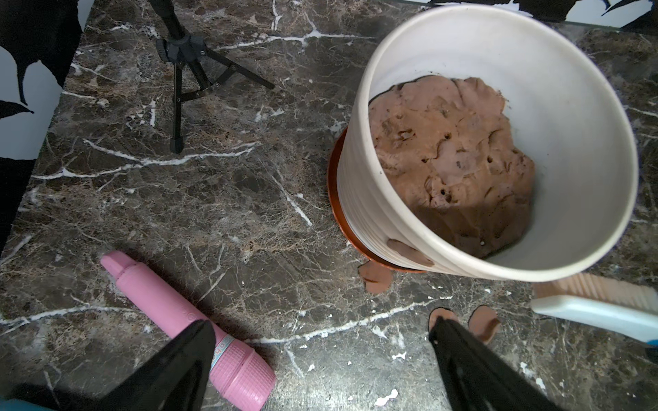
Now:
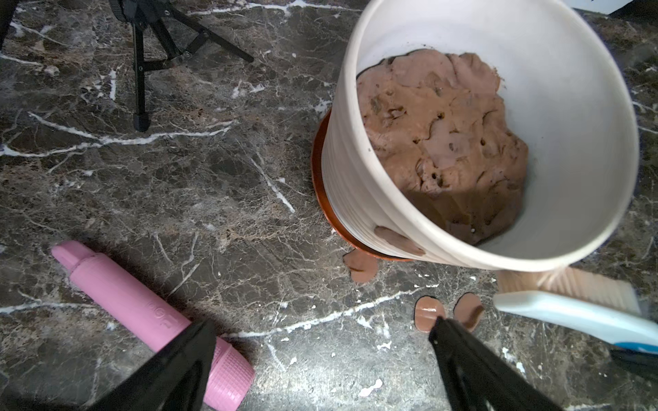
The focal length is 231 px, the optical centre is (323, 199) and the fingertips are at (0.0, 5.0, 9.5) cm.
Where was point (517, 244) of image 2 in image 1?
[526, 256]
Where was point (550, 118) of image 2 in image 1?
[555, 136]
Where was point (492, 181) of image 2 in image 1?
[499, 196]
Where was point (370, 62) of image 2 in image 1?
[381, 88]
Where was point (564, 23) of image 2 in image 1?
[560, 51]
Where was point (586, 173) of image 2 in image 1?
[591, 188]
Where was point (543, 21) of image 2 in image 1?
[539, 49]
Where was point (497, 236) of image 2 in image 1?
[506, 249]
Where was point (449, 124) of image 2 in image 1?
[456, 143]
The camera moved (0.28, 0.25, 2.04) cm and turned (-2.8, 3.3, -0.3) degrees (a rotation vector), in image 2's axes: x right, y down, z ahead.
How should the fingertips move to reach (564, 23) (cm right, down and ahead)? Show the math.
Same point in image 1: (560, 51)
Lens distortion: small
Without the rotation = (560, 51) rotated by (2.8, -3.3, 0.3) degrees = (542, 45)
Shift in x = 542 - 564 = -22 px
Pixels from centre = 542 - 323 = 219 px
Depth = (focal length * move right - pixels from centre * move ahead) / shift = (231 * 0.28 - 219 * 2.04) / (-22) = (64.68 - 446.76) / (-22) = -382.08 / (-22) = 17.4 cm
Right of the camera: about 18.3 cm
Down from the camera: about -12.4 cm
From the fingertips = (right, down, depth) - fingertips = (18.3, -12.4, 17.4) - (0.0, 5.0, 9.5) = (18.3, -17.4, 7.9) cm
Between the fingers? no
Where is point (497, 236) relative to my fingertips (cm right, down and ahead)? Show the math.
Same point in image 1: (506, 249)
Lens distortion: small
Without the rotation = (506, 249) rotated by (2.8, -3.3, 0.3) degrees = (484, 236)
Shift in x = 484 - 497 = -13 px
Pixels from centre = 484 - 323 = 161 px
Depth = (focal length * move right - pixels from centre * move ahead) / shift = (231 * 0.28 - 161 * 2.04) / (-13) = (64.68 - 328.44) / (-13) = -263.76 / (-13) = 20.3 cm
Right of the camera: about 15.4 cm
Down from the camera: about 3.1 cm
From the fingertips = (right, down, depth) - fingertips = (15.4, 3.1, 20.3) - (0.0, 5.0, 9.5) = (15.4, -1.9, 10.8) cm
Between the fingers? no
